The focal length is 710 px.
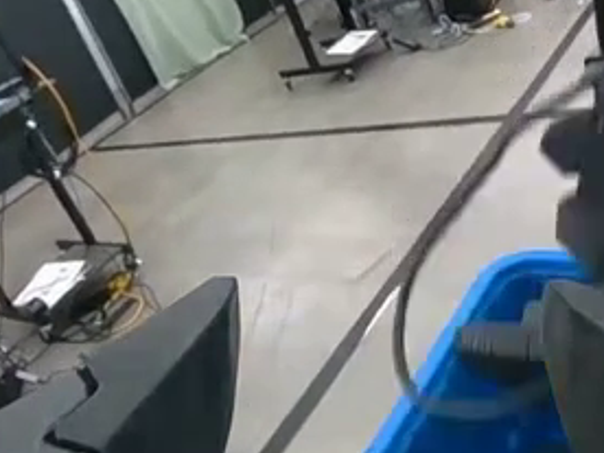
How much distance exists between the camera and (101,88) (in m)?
5.324

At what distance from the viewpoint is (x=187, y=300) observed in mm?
95

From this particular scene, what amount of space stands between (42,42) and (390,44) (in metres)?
2.451

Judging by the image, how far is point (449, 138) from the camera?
10.839 ft

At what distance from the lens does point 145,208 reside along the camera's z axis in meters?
4.023

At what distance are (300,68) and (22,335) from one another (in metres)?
2.506

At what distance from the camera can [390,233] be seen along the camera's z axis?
2.829 m

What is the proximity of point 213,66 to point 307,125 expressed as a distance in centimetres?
207.4

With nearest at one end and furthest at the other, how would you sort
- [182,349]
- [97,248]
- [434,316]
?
1. [182,349]
2. [434,316]
3. [97,248]

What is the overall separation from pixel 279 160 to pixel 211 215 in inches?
20.04

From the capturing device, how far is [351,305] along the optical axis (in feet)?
8.341

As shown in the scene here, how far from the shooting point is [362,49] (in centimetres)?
449.8

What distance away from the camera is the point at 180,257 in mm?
3365

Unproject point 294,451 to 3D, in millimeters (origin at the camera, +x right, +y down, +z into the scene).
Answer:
(-20, 644, 2079)

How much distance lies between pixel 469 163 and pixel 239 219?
3.690 ft

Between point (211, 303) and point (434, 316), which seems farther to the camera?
point (434, 316)

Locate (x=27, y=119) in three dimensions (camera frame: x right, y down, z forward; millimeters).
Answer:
(-1163, -458, 3022)

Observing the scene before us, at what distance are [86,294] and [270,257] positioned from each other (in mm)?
863

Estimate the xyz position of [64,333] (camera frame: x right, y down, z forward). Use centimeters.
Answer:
(-103.5, 46.4, 316.6)

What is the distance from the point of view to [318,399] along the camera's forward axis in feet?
7.275

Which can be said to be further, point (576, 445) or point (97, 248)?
point (97, 248)

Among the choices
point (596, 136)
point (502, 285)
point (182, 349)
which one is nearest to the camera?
point (182, 349)

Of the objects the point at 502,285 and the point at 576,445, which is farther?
the point at 502,285
